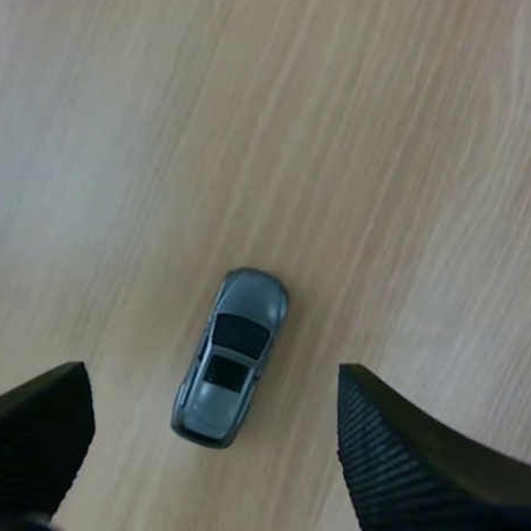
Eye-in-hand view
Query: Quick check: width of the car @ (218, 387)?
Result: about 0.025 m
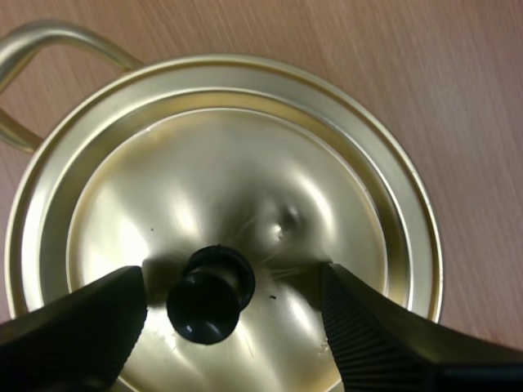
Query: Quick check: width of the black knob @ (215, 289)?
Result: about 0.021 m
